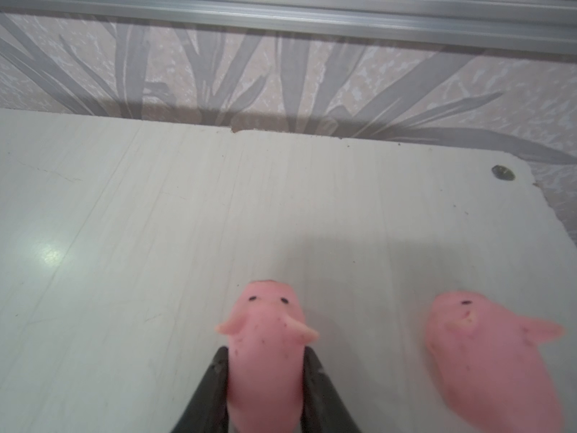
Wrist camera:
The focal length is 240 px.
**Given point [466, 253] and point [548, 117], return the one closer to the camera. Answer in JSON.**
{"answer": "point [466, 253]"}

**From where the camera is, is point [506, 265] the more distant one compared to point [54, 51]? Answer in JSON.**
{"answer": false}

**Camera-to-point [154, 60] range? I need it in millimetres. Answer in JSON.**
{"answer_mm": 301}

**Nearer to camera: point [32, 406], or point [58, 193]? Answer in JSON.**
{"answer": "point [32, 406]"}

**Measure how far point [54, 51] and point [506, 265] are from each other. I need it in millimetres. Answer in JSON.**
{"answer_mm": 520}

